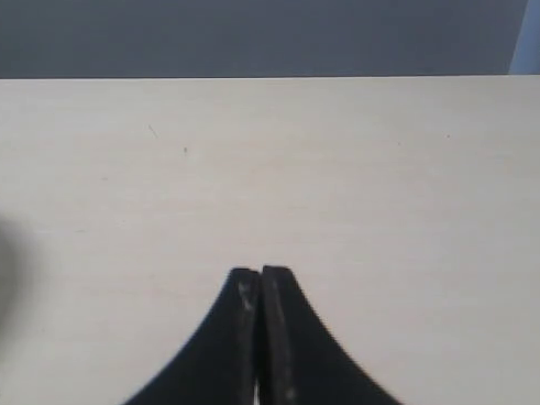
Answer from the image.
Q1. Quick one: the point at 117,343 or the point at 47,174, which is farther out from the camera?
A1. the point at 47,174

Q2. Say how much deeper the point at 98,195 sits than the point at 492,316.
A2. roughly 93 mm

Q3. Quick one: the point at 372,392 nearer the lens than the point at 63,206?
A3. yes

